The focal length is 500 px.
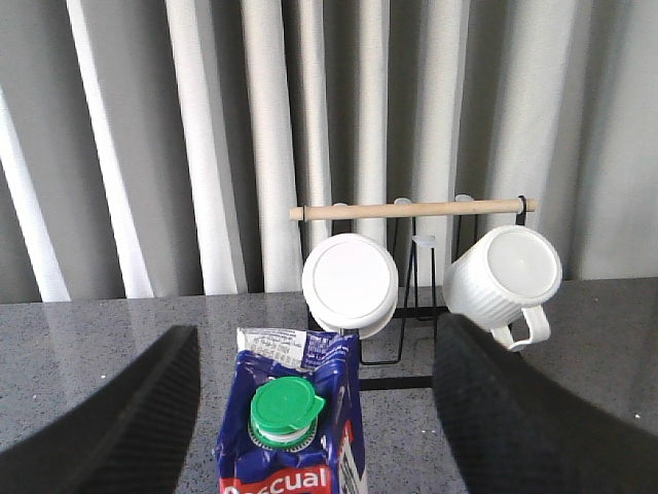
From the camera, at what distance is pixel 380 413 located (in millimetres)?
482

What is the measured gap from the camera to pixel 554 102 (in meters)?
0.592

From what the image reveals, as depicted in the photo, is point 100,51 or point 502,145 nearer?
point 100,51

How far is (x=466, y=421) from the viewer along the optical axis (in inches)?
3.79

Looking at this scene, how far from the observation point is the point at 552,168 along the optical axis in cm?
63.6

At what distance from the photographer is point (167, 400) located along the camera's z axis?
0.091 metres

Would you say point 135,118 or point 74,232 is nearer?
point 135,118

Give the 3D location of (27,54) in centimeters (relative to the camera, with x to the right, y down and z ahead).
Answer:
(-33.8, -19.0, 56.8)

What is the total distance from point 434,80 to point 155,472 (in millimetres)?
559

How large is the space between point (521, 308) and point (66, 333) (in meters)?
0.524

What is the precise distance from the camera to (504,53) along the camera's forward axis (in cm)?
60.6

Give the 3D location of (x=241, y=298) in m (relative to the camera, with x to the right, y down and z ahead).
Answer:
(-0.120, 0.101, 0.683)

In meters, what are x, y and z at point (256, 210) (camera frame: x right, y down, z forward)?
(-0.097, -0.018, 0.668)

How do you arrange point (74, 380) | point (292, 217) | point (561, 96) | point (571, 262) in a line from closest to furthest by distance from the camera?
point (292, 217), point (74, 380), point (561, 96), point (571, 262)

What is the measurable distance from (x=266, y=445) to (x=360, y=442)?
69 millimetres

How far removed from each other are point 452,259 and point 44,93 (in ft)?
1.781

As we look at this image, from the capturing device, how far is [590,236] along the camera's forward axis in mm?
698

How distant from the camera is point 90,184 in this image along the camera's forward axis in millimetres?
651

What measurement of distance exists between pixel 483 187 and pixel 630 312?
0.769ft

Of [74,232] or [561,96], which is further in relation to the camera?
[74,232]

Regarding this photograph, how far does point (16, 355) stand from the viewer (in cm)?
58.5

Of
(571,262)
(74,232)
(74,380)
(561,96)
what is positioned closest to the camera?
(74,380)

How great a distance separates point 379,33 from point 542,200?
0.978ft
